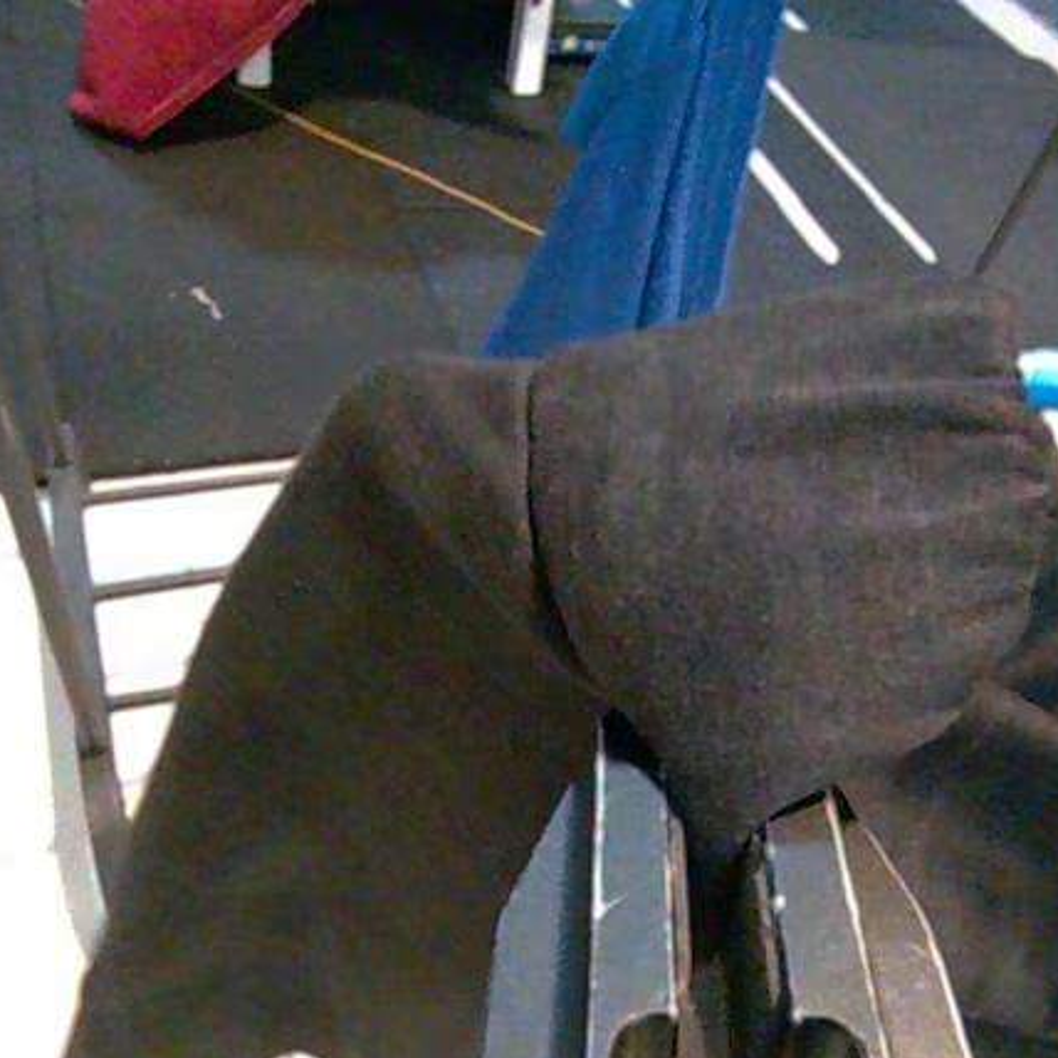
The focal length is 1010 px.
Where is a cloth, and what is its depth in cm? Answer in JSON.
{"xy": [666, 117], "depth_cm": 49.8}
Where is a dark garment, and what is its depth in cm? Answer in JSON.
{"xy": [787, 532], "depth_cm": 8.6}
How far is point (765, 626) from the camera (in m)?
0.083
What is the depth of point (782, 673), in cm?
8.3
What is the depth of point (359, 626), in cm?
12.5
